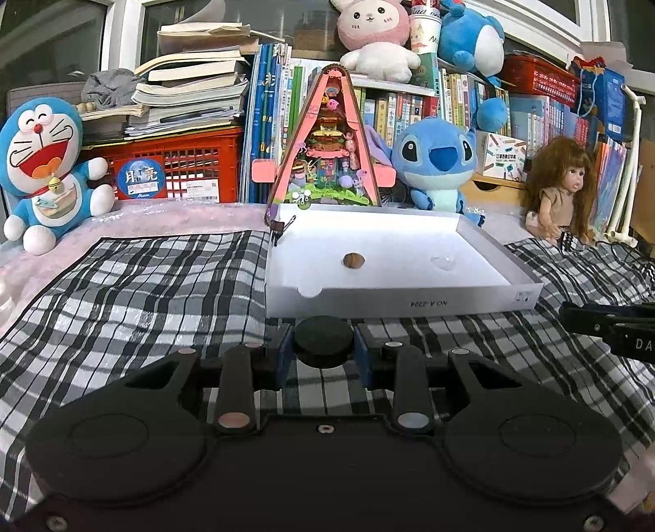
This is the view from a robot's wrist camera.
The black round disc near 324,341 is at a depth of 12.7 centimeters.
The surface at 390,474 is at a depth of 4.4 centimeters.
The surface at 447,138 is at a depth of 41.8 centimeters.
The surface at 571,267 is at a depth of 38.5 centimeters.
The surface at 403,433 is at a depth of 5.5 centimeters.
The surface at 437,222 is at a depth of 46.3 centimeters.
